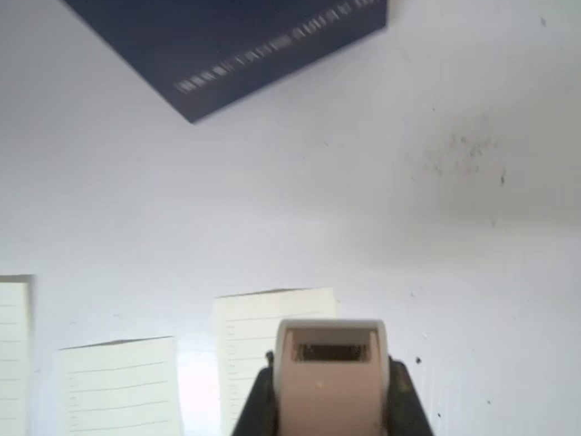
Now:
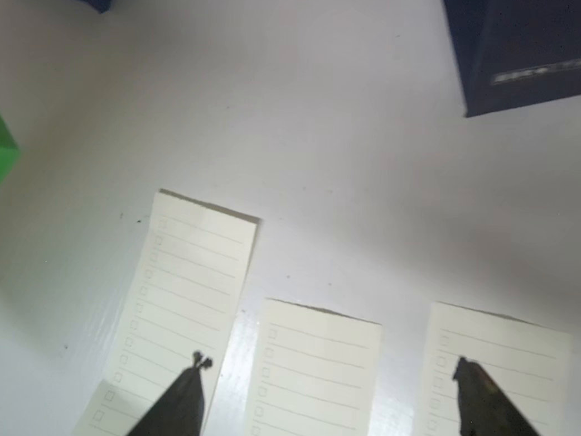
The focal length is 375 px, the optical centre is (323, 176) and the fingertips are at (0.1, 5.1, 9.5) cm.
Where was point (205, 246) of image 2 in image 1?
out of view
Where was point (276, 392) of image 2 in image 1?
[89, 435]
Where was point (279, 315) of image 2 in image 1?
[74, 362]
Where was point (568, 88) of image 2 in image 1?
[265, 77]
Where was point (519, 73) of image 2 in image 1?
[201, 78]
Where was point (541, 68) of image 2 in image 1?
[217, 68]
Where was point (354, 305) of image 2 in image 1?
[143, 326]
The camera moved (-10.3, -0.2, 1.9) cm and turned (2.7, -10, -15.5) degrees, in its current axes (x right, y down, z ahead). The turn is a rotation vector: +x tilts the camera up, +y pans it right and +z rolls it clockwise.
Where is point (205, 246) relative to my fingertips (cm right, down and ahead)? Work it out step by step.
Match in image 1: out of view, so can't triangulate
Depth by eye: about 23.2 cm
Right of the camera: about -7.3 cm
Down from the camera: about 4.0 cm
Offset = (right, down, depth) - fingertips = (-7.3, 4.0, 23.2) - (0.1, 5.1, 9.5) = (-7.4, -1.1, 13.7) cm
Between the fingers? no
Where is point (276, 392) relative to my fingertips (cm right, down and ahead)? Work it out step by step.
Match in image 1: (89, 435)
Lens distortion: small
With the camera's turn undone = (89, 435) rotated by (-2.7, 10, 15.5) degrees = (110, 375)
Shift in x = 110 - 276 = -166 px
Pixels from centre = 110 - 323 = -213 px
Depth = (focal length * move right - pixels from centre * move ahead) / shift = (375 * (-10.3) - (-213) * 1.9) / (-166) = (-3862.5 - (-404.7)) / (-166) = -3457.8 / (-166) = 20.8 cm
Right of the camera: about -2.6 cm
Down from the camera: about 11.2 cm
Offset = (right, down, depth) - fingertips = (-2.6, 11.2, 20.8) - (0.1, 5.1, 9.5) = (-2.7, 6.1, 11.3) cm
Between the fingers? no
